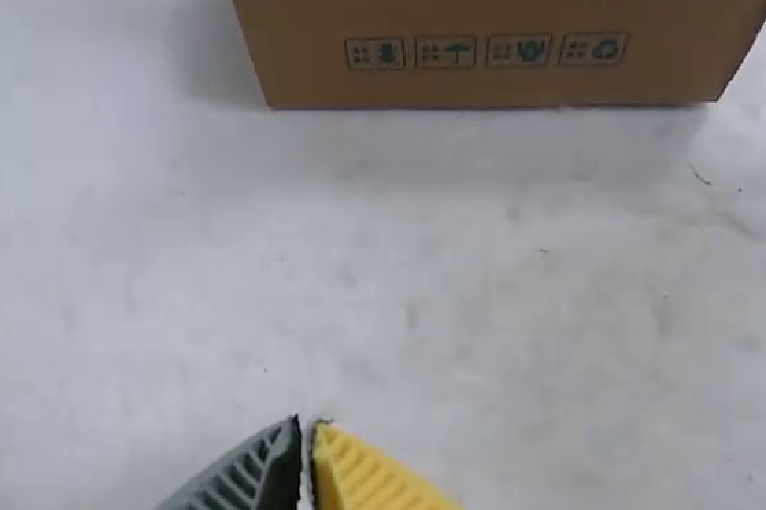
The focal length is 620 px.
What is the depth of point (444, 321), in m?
0.19
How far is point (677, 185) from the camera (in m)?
0.20
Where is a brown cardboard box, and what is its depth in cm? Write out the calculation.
Pixel: (329, 45)
Edges: (248, 46), (750, 46)
Size in the image = 750 − 248 = 502 px
Real size ≈ 16.7 cm
Depth = focal length × real size / size in the image = 620 × 16.7 / 502 = 20.6 cm
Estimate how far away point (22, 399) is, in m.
0.19
